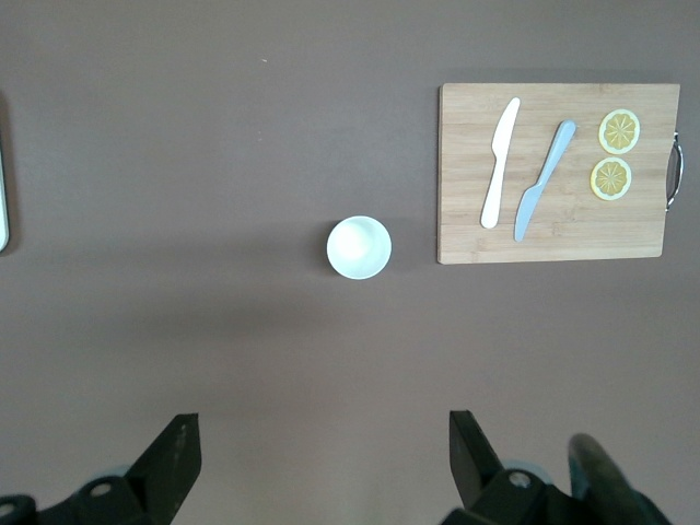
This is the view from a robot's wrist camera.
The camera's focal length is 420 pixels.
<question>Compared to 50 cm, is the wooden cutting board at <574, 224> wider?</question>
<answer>no</answer>
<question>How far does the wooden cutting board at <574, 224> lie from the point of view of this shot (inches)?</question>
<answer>The wooden cutting board at <574, 224> appears at a camera distance of 23.3 in.</answer>
